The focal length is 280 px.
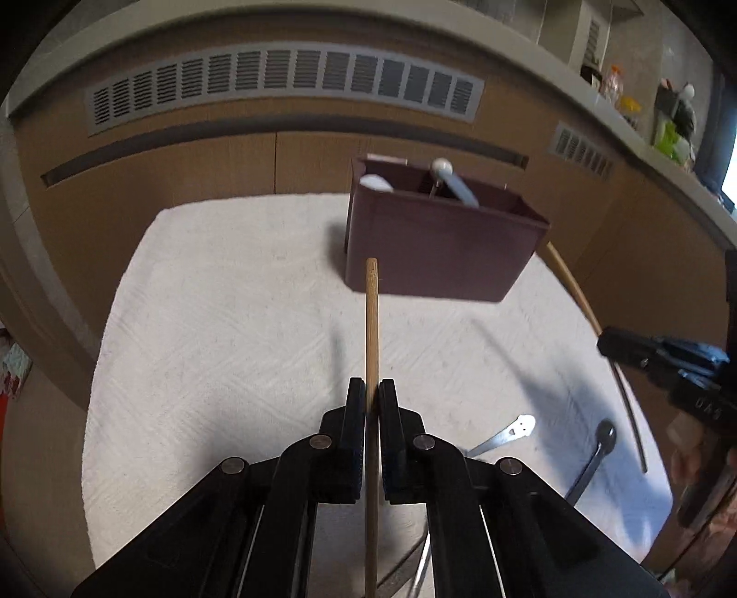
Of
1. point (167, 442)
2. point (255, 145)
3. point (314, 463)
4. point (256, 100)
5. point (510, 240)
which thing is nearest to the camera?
point (314, 463)

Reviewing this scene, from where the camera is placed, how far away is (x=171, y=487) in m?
0.120

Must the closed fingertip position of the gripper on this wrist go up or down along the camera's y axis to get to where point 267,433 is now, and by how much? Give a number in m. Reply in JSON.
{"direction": "down", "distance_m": 0.044}

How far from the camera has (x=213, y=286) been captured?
0.771 ft

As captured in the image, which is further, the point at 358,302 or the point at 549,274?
the point at 549,274

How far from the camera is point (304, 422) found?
174 mm

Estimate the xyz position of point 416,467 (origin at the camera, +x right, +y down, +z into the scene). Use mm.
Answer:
(14, 46, 73)

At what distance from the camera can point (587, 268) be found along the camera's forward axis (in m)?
0.679

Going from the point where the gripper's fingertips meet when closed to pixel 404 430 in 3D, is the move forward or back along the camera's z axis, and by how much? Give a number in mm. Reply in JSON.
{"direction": "back", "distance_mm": 43}

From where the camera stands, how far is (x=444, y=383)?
21.2 centimetres

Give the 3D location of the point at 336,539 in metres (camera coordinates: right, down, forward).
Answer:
(-0.019, 0.133, 0.125)

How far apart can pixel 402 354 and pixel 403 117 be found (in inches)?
13.05

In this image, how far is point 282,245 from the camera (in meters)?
0.291

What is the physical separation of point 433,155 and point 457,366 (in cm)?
33.6

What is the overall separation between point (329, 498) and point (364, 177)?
0.210 m

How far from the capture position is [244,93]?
0.252m

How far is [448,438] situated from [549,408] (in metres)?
0.110

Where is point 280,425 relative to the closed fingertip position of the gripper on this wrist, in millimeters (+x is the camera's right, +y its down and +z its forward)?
(-58, 40, 38)

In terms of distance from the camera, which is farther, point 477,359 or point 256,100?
point 256,100

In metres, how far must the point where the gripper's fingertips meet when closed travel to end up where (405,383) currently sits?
0.083

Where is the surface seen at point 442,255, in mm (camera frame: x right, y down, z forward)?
(63, -49, 236)

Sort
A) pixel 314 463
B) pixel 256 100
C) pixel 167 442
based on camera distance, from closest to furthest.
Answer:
pixel 314 463 → pixel 167 442 → pixel 256 100

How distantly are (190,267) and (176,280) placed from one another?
0.077ft

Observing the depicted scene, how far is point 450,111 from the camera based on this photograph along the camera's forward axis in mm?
334

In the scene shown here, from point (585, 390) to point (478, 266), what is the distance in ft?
0.587

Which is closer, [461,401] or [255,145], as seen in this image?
[461,401]

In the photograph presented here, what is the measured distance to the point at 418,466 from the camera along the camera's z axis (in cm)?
7.4
